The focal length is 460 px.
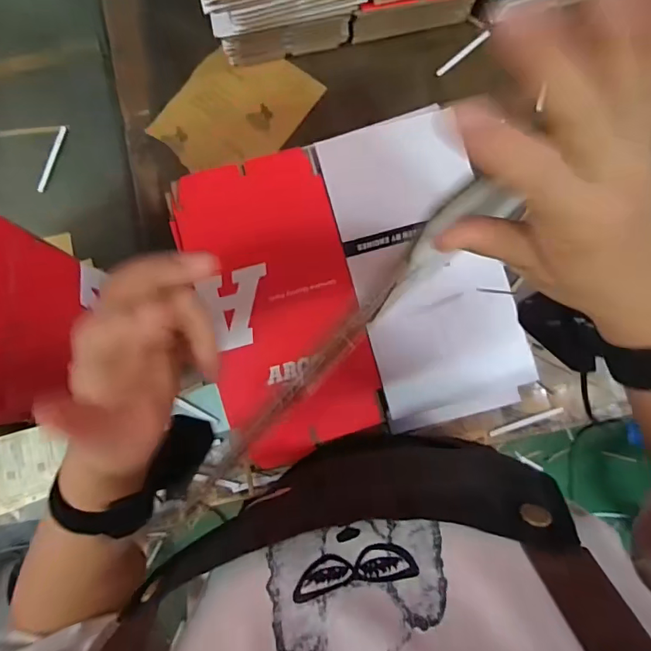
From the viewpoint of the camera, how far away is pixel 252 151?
634 millimetres

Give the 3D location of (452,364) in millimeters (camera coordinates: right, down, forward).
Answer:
(144, 44, 525)

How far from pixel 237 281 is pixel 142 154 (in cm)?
26.0

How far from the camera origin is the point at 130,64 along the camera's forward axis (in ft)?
2.149

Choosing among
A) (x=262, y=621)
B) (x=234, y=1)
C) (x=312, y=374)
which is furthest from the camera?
(x=234, y=1)

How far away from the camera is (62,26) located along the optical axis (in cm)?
65.9

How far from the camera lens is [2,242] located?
39.6 centimetres

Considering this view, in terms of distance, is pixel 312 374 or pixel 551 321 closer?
pixel 312 374

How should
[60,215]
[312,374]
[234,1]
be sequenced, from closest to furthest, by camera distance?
[312,374] → [234,1] → [60,215]

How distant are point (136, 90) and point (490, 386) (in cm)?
61.5

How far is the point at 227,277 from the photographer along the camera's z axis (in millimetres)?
528

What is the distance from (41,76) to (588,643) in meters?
0.832

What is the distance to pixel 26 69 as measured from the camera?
0.649 m

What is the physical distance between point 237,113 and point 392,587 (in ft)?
2.010

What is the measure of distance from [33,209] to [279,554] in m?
0.593

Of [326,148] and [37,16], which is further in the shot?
[37,16]

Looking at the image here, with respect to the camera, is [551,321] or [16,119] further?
[16,119]

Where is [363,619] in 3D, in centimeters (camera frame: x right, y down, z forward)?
(1.7, 13.6, 21.4)

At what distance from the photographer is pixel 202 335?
0.800ft

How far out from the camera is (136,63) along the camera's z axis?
0.655 meters

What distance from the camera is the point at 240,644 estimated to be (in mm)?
220

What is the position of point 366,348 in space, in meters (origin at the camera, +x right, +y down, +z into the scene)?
(0.046, 0.026, 0.517)

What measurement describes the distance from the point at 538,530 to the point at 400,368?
0.288 metres
